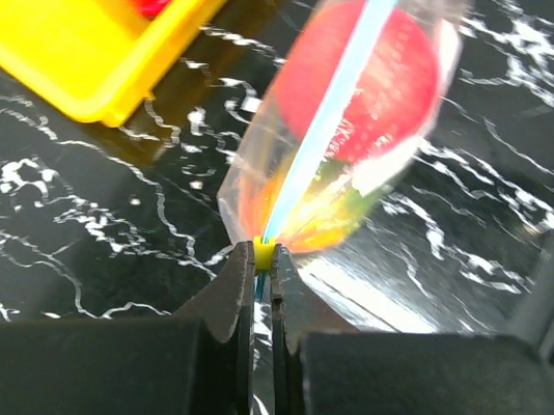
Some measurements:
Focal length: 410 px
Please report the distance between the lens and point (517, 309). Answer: 12.0 inches
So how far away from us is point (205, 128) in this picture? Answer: 12.7 inches
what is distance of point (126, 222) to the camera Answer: 12.1 inches
